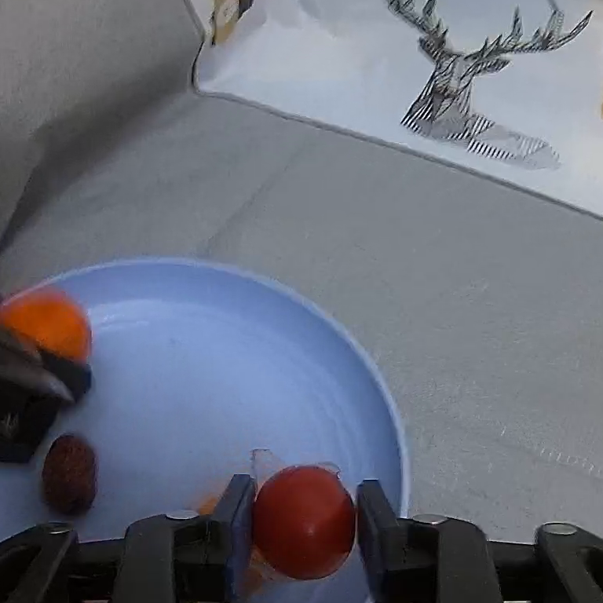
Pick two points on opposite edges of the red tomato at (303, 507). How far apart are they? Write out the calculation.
Actual span: about 2.6 cm
Endpoints: (303, 465), (303, 579)
Apparent span = 579 - 465 = 114 px
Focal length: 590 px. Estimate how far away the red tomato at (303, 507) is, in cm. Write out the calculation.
Distance from the camera = focal length * actual span / apparent span = 590 * 2.6 / 114 = 13.5 cm
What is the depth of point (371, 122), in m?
0.411
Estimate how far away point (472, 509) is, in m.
0.218
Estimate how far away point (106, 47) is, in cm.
29.1
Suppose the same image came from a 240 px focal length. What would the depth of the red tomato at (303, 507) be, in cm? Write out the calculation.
Distance from the camera = focal length * actual span / apparent span = 240 * 2.6 / 114 = 5.5 cm
